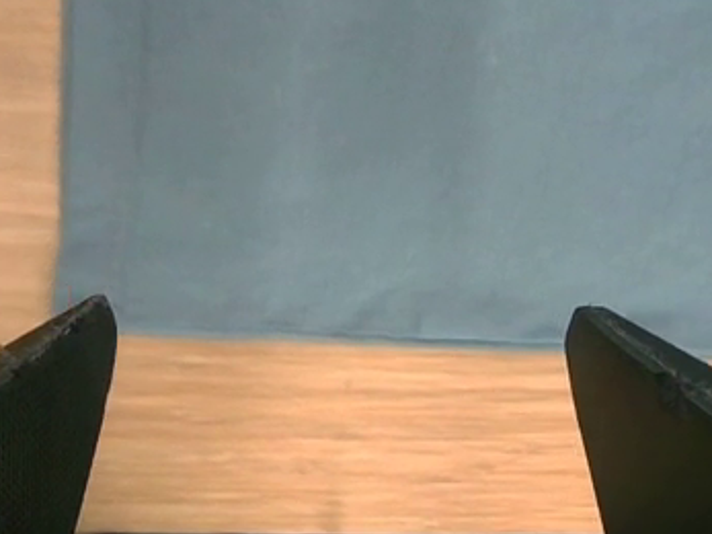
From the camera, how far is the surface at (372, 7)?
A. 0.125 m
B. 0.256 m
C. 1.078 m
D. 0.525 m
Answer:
B.
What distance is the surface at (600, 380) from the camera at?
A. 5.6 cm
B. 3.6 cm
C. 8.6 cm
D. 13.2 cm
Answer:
D.
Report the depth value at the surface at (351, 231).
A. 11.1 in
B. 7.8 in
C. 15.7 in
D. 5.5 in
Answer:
A.
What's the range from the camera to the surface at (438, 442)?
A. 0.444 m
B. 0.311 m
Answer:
B.
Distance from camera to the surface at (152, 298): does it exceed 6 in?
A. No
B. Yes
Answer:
B.
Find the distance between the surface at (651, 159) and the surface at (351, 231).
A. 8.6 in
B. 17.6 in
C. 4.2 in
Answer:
C.
